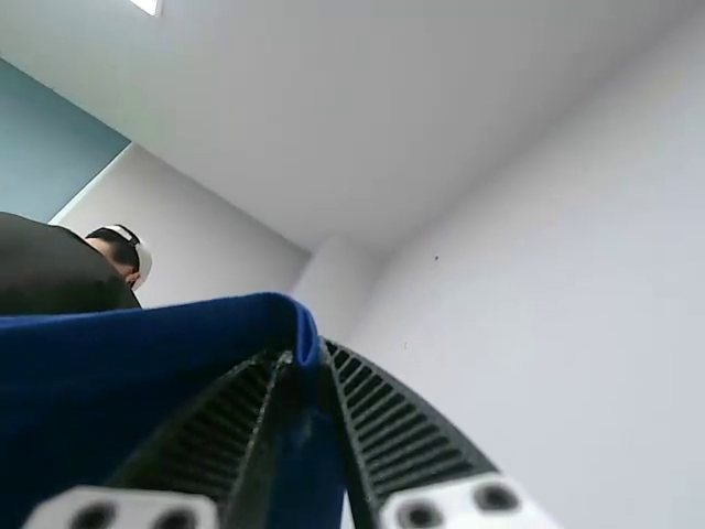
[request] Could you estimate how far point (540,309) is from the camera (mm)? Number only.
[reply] 656
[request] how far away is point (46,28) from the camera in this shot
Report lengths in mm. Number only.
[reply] 1353
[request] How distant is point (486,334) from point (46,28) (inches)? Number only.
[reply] 55.0
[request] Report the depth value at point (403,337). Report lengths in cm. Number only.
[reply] 102.0
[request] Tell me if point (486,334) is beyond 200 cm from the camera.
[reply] No
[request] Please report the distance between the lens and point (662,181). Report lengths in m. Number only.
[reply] 0.597
